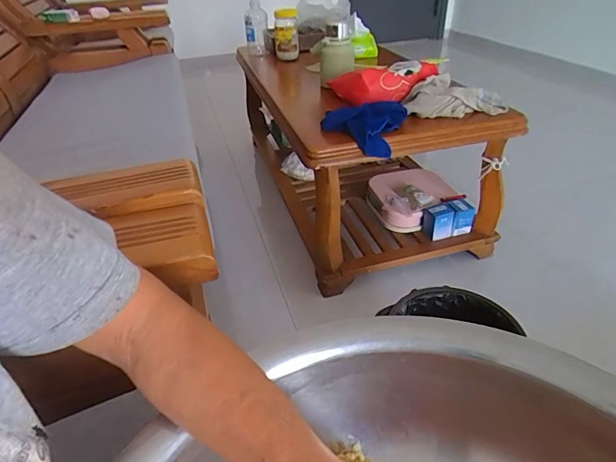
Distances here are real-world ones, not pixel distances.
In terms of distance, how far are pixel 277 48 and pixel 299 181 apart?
536 millimetres

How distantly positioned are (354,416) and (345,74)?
3.045 ft

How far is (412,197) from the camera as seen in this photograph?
1.194 metres

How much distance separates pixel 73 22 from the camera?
1699 millimetres

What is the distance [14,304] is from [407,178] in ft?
4.061

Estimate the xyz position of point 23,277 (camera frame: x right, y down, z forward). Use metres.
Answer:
(-0.142, 0.023, 0.201)

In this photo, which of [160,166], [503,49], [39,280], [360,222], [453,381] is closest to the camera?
[39,280]

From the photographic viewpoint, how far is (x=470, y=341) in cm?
32.9

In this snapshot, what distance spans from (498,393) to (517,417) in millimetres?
22

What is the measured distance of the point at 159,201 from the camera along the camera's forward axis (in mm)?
492

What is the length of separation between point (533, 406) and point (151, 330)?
287 mm

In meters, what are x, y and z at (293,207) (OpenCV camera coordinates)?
(-0.051, -0.083, 1.408)

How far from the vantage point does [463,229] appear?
114.9cm

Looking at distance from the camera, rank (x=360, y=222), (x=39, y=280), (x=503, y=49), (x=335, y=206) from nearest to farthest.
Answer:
(x=39, y=280) → (x=335, y=206) → (x=360, y=222) → (x=503, y=49)

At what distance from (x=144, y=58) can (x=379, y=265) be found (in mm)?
1470

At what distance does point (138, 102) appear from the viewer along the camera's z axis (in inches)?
72.87

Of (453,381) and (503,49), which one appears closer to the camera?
(453,381)

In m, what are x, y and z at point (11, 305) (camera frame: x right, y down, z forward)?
(-0.150, 0.037, 0.203)

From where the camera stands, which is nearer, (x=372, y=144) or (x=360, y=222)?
(x=372, y=144)

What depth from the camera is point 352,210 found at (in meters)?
1.339

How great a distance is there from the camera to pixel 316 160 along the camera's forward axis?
88.6 centimetres

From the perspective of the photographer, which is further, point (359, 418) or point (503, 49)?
point (503, 49)

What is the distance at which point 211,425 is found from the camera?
0.249 m
